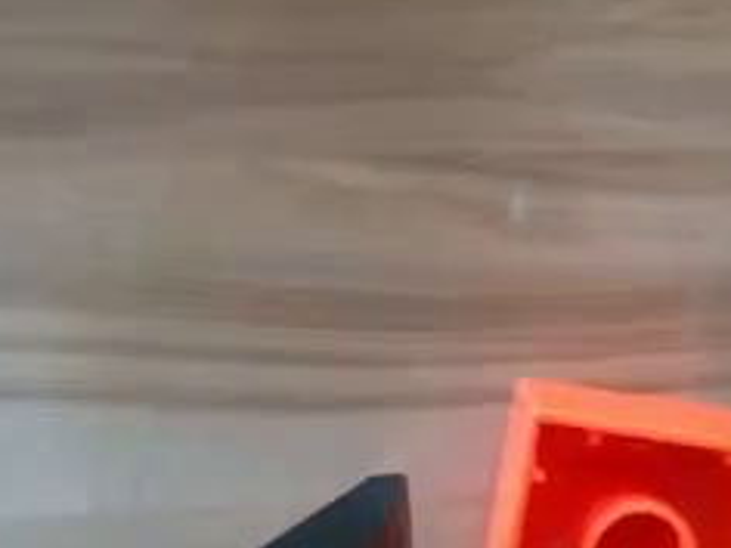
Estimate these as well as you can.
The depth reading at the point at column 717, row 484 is 0.112 m.
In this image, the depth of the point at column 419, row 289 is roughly 0.133 m.
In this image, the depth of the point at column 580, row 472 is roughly 0.114 m.
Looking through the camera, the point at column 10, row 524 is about 0.140 m away.
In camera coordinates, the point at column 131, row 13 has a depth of 0.134 m.
